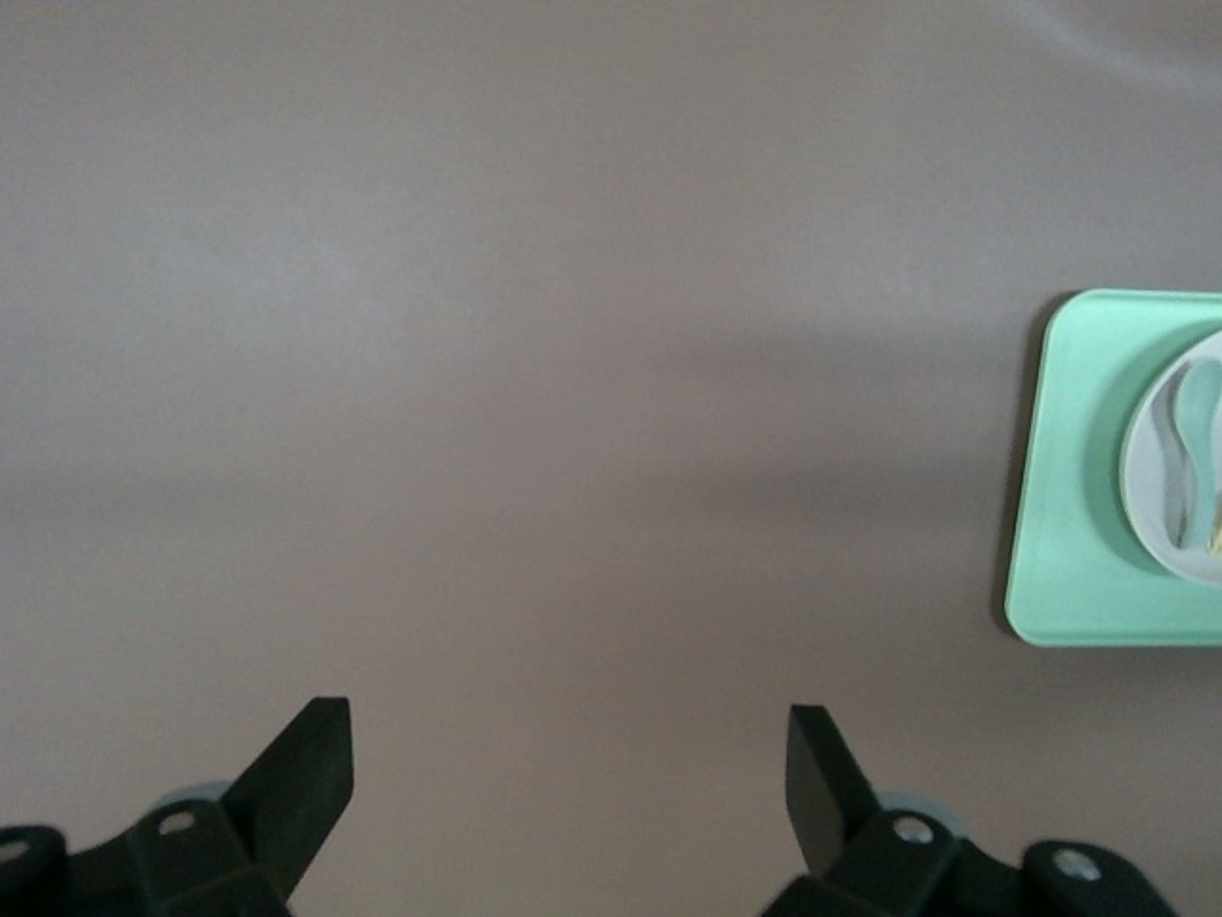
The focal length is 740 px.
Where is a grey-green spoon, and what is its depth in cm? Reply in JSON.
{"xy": [1194, 383], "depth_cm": 52.1}
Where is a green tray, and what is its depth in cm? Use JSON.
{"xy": [1089, 587], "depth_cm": 56.3}
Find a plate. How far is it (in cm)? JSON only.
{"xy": [1152, 459], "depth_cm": 53.2}
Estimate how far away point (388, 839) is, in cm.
56.4
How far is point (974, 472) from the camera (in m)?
0.541
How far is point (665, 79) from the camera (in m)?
0.473
